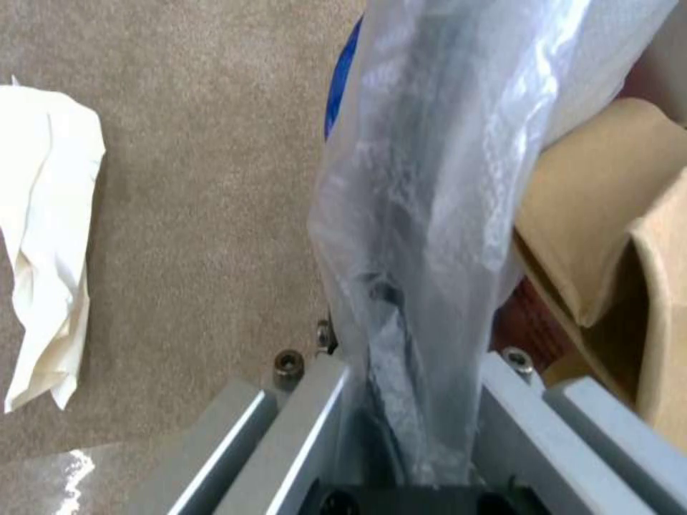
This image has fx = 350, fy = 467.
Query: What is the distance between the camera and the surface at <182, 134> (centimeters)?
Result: approximately 38.6 centimeters
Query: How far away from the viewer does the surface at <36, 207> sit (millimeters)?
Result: approximately 304 millimeters
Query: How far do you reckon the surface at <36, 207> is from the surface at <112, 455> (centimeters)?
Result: approximately 17.8 centimeters
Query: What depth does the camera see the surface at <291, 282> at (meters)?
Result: approximately 0.373 meters
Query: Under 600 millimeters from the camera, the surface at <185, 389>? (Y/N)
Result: Y
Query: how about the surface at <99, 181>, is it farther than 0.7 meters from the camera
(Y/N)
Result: N
